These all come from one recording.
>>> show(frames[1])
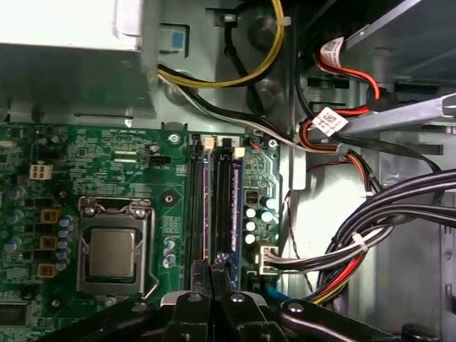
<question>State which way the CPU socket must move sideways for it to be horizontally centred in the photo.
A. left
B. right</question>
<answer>B. right</answer>
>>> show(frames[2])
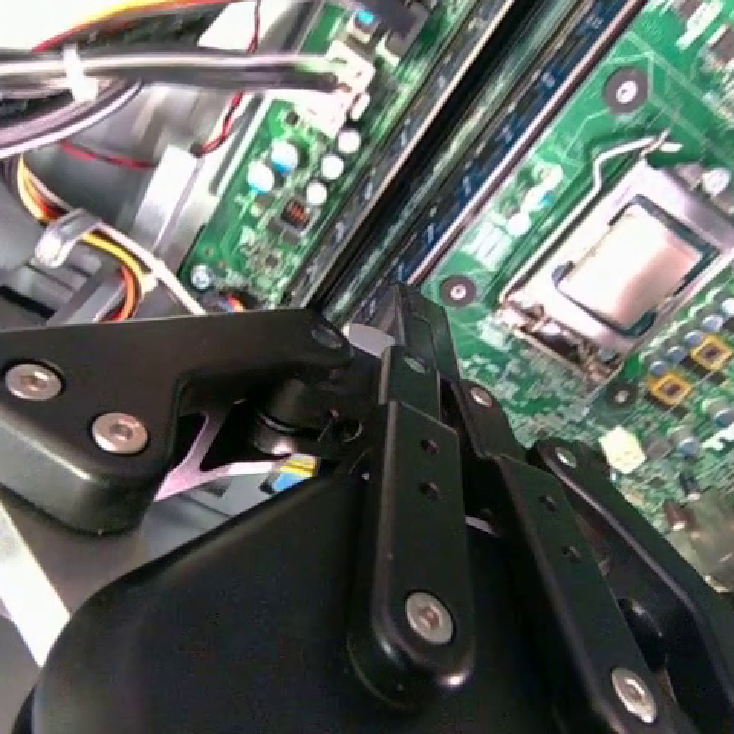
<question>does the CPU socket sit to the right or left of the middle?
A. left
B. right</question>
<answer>B. right</answer>
